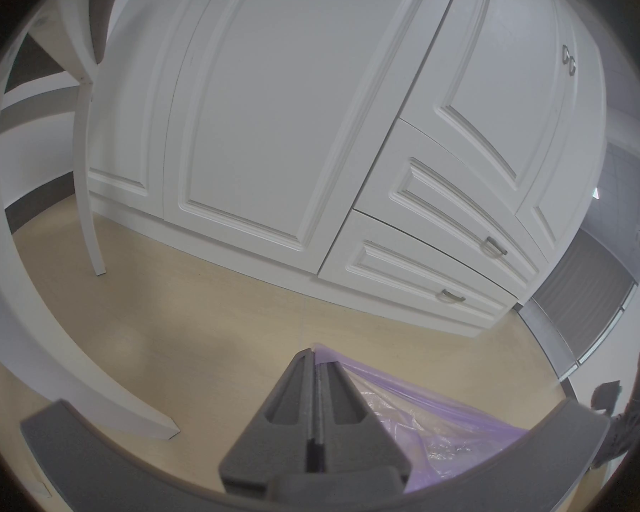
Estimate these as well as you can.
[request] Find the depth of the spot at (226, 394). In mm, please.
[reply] About 231 millimeters.
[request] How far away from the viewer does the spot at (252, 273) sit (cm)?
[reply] It's about 45.1 centimeters away.
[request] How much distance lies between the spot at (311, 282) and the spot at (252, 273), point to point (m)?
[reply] Roughly 0.151 meters in a straight line.
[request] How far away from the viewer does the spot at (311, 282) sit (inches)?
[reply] That's 18.1 inches.
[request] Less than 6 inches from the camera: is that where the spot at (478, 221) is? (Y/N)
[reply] N
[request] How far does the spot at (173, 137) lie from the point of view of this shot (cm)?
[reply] Depth: 26.1 centimeters.
